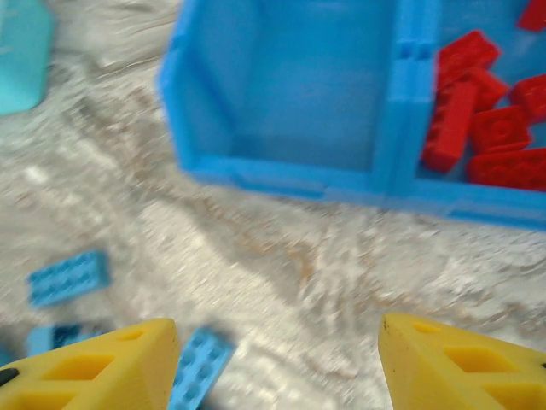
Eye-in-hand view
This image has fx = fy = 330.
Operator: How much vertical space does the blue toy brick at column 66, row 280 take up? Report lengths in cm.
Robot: 2.2 cm
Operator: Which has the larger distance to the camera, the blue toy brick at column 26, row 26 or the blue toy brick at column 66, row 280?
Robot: the blue toy brick at column 26, row 26
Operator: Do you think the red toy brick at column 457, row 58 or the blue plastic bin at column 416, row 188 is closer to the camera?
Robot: the blue plastic bin
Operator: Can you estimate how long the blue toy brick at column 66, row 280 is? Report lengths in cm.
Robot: 6.6 cm
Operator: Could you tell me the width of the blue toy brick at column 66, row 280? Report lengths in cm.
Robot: 3.2 cm
